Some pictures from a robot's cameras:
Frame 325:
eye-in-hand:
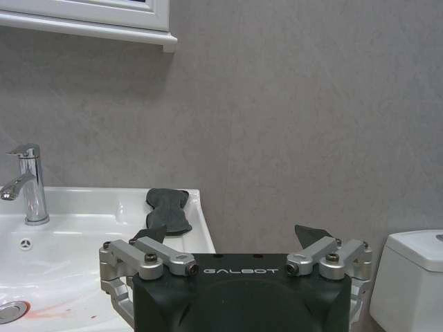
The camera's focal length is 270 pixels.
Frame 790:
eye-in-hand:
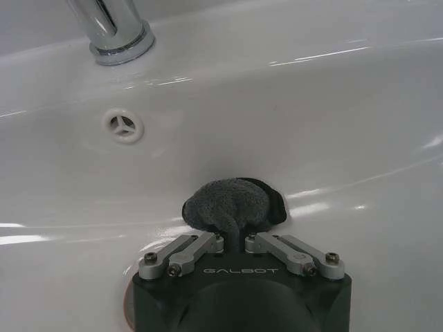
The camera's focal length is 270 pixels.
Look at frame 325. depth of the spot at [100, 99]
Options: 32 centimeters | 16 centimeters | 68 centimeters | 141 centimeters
68 centimeters
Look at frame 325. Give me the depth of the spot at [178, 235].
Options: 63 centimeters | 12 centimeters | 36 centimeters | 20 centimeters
63 centimeters
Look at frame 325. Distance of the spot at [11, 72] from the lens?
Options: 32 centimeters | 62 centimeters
62 centimeters
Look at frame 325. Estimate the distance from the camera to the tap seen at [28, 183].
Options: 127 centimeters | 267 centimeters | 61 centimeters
61 centimeters
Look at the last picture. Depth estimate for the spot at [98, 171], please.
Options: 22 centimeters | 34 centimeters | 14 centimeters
22 centimeters
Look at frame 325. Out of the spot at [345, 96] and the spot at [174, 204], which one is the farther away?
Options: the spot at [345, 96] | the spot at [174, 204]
the spot at [345, 96]
